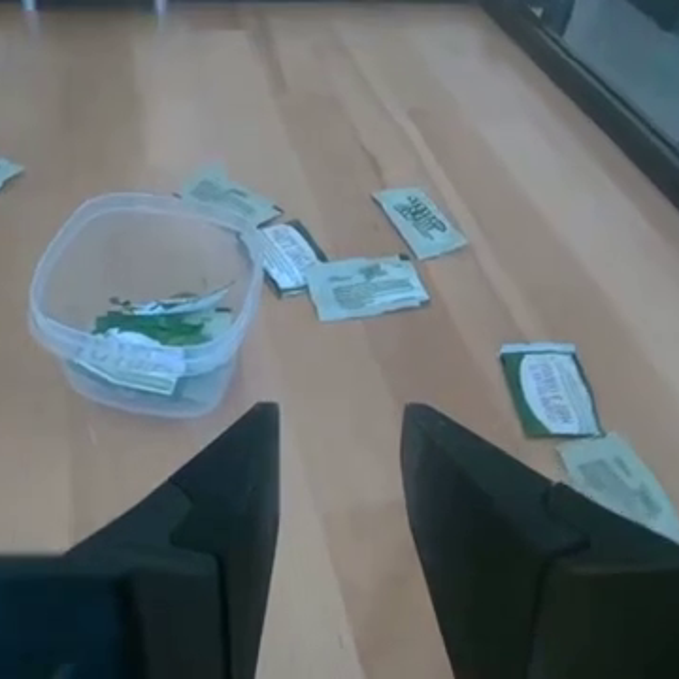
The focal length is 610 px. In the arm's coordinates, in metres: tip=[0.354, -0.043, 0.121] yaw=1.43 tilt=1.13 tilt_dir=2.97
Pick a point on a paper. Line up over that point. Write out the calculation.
Paper: at (432, 236)
Going straight down, the gripper lands at: (290, 663)
Offset right in the picture: about 0.081 m
Offset up in the picture: about 0.226 m
Picture right, in the arm's axes = (cos(yaw), sin(yaw)) = (cos(1.43), sin(1.43)) = (0.140, 0.990)
Picture up, in the arm's axes = (-sin(yaw), cos(yaw)) = (-0.990, 0.140)
Move = offset right * picture right + offset up * picture up = 0.081 * (0.140, 0.990) + 0.226 * (-0.990, 0.140) = (-0.212, 0.112) m
New position = tip + move = (0.354, -0.043) + (-0.212, 0.112) = (0.142, 0.069) m
Length of the move = sqrt((-0.212)^2 + 0.112^2) = 0.240 m
Lined up before moving (within 0.02 m)? 0.240 >= 0.02, so no
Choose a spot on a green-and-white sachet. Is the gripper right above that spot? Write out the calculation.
Green-and-white sachet: at (546, 380)
Going straight down, the gripper lands at: (290, 663)
Offset right in the picture: about 0.122 m
Offset up in the picture: about 0.124 m
Picture right, in the arm's axes = (cos(yaw), sin(yaw)) = (cos(1.43), sin(1.43)) = (0.140, 0.990)
Picture up, in the arm's axes = (-sin(yaw), cos(yaw)) = (-0.990, 0.140)
Move = offset right * picture right + offset up * picture up = 0.122 * (0.140, 0.990) + 0.124 * (-0.990, 0.140) = (-0.106, 0.138) m
New position = tip + move = (0.354, -0.043) + (-0.106, 0.138) = (0.248, 0.095) m
Length of the move = sqrt((-0.106)^2 + 0.138^2) = 0.174 m
Lined up (within 0.02 m)? 0.174 >= 0.02, so no
